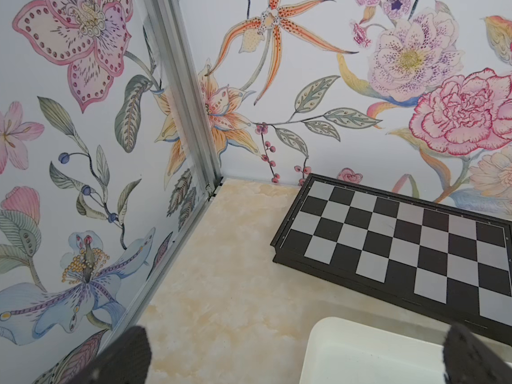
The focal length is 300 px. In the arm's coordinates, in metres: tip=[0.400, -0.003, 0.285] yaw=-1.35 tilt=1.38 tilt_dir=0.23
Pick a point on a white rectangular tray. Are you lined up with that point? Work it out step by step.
White rectangular tray: at (373, 379)
Where the gripper would land, going straight down: below the picture
Gap right in the picture ≈ 0.071 m
Gap up in the picture ≈ 0.084 m
Picture right, in the arm's axes = (cos(yaw), sin(yaw)) = (cos(-1.35), sin(-1.35)) = (0.219, -0.976)
Picture up, in the arm's axes = (-sin(yaw), cos(yaw)) = (0.976, 0.219)
Move = gap right · picture right + gap up · picture up = 0.071 · (0.219, -0.976) + 0.084 · (0.976, 0.219) = (0.098, -0.051) m
Target = tip + move = (0.400, -0.003) + (0.098, -0.051) = (0.498, -0.054) m
Length of the move = √(0.098² + (-0.051)²) = 0.110 m
Lined up (within 0.02 m)? 0.110 ≥ 0.02, so no
